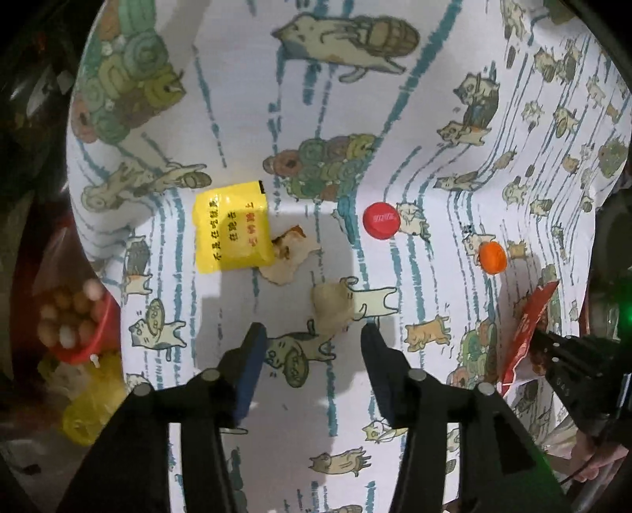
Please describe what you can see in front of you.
A white cloth printed with cartoon cats and blue streaks is spread under the gripper, with a yellow packet, two pale scraps, a red round object and an orange one lying on it. At the right, another dark gripper is by a shiny red packet. At the left, beyond the cloth, there is a red container of small round items and some yellow plastic.
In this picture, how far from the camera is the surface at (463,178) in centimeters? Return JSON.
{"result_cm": 16.3}
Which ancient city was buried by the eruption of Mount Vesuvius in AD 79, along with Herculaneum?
Pompeii
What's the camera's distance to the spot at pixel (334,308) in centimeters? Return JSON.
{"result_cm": 16.3}
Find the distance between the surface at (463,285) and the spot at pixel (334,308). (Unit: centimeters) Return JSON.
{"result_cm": 11.4}
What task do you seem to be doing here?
Probably picking up or clearing small items from the cloth
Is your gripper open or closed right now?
Open, with nothing between the fingers
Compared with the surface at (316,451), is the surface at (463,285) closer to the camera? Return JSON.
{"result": false}
